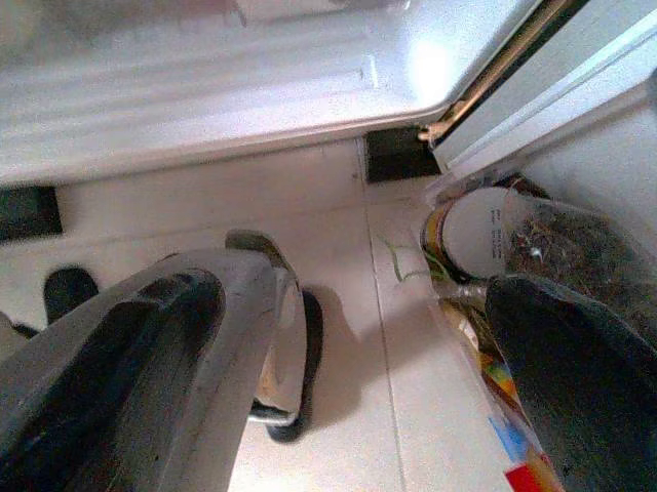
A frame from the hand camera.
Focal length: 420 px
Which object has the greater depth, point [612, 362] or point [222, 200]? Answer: point [222, 200]
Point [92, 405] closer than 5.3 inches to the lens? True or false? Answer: True
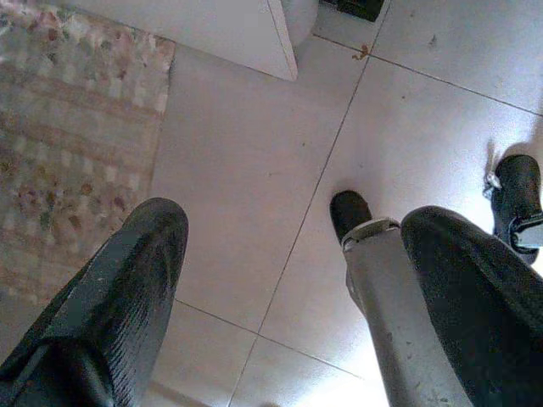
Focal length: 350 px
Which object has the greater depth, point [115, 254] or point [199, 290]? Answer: point [199, 290]
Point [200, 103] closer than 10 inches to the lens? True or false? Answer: False
